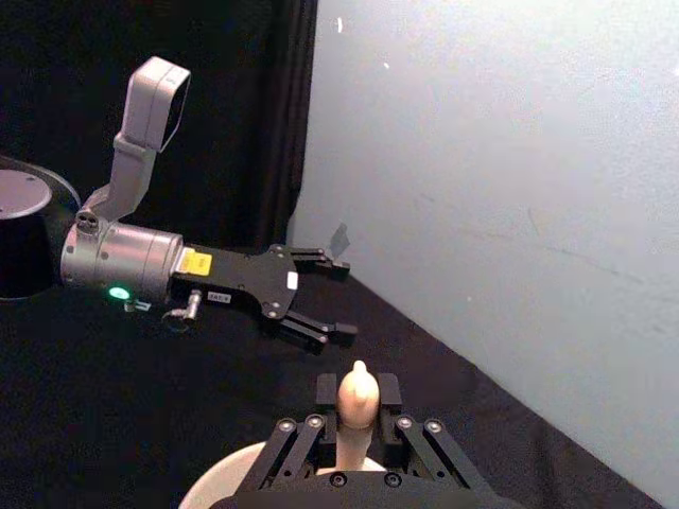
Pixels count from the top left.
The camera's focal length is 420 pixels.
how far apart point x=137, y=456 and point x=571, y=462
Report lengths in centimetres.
38

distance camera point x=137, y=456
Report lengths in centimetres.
32

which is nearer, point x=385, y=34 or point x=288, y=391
point x=288, y=391

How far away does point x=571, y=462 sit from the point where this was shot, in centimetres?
39

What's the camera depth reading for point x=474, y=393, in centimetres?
47

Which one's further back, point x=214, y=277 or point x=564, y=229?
point x=564, y=229

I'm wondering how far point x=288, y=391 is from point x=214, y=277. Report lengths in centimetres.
16

